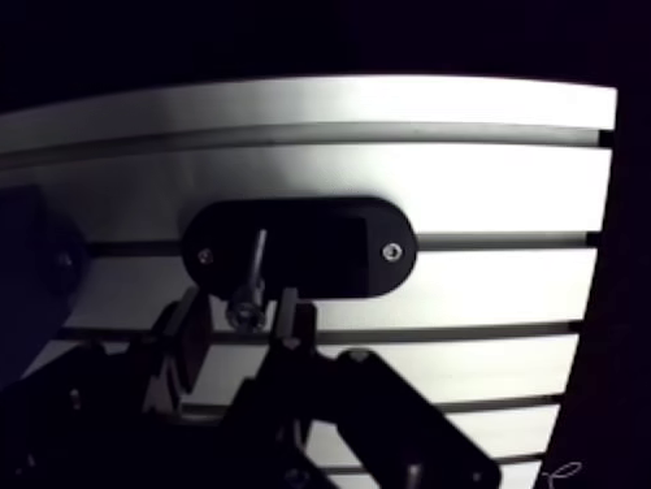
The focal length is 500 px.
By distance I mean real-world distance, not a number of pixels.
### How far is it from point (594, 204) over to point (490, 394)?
The segment joining point (594, 204) and point (490, 394) has a length of 0.117 meters.

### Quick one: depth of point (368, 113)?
From where the picture was taken, point (368, 113) is about 0.200 meters away.

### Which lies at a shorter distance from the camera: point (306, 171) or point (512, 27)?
From the camera's viewpoint, the closer of point (306, 171) and point (512, 27) is point (306, 171).

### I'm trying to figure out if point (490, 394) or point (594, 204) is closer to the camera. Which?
Between point (490, 394) and point (594, 204), the one more in the foreground is point (594, 204).

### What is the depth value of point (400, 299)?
Point (400, 299) lies at roughly 0.234 meters from the camera.

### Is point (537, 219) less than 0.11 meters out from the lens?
No

